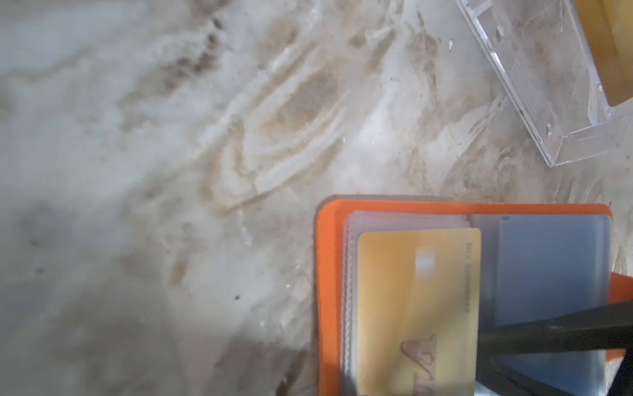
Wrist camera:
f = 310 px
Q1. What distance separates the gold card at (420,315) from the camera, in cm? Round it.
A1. The camera is 10 cm from the gold card at (420,315).

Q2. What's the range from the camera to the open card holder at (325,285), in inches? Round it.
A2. Looks like 4 in.

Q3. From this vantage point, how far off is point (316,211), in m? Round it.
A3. Estimated at 0.09 m.

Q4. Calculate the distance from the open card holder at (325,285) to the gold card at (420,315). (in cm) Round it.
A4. Straight line: 4 cm.

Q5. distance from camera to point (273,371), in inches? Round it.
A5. Its depth is about 3 in.

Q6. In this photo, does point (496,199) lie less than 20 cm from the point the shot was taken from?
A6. yep

